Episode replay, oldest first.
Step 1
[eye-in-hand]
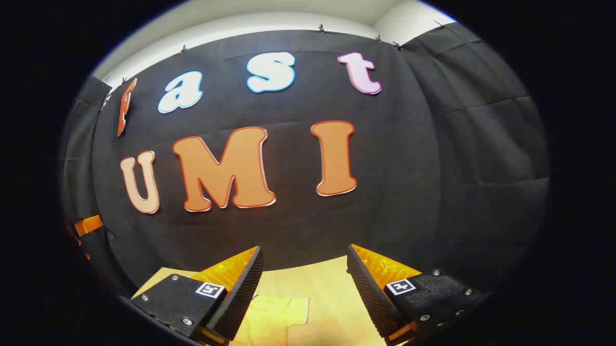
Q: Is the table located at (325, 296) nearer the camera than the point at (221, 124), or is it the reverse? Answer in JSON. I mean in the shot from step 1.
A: {"estimate": "table located at (325, 296)"}
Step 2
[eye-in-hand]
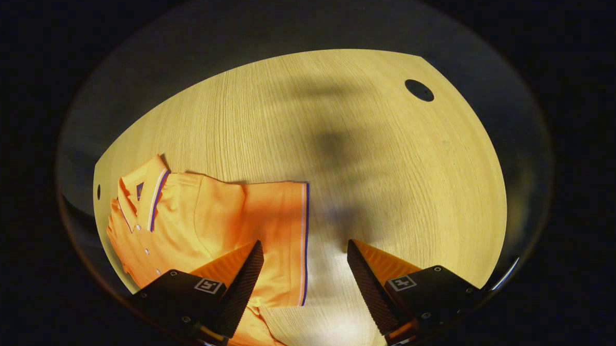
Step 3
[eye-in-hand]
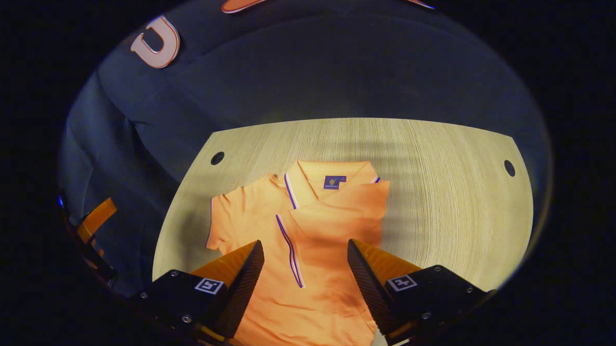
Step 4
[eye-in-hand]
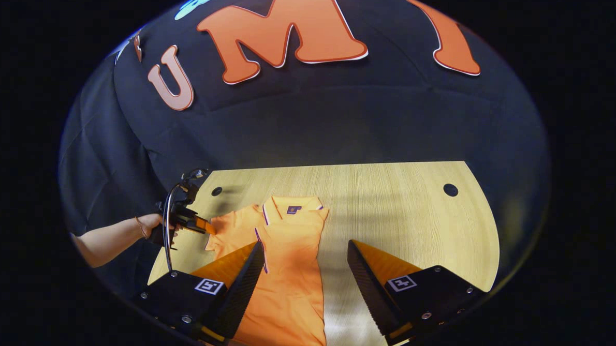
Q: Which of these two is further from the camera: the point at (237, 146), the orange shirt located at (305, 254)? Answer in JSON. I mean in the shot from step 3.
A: {"estimate": "point at (237, 146)"}
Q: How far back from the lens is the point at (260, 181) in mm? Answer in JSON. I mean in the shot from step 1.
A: {"estimate_mm": 566}
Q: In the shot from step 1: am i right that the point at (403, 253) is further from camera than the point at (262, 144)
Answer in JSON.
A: {"estimate": true}
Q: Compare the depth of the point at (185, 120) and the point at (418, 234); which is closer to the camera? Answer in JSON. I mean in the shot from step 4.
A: {"estimate": "point at (418, 234)"}
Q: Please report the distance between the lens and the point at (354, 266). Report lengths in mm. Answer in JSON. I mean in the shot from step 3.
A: {"estimate_mm": 116}
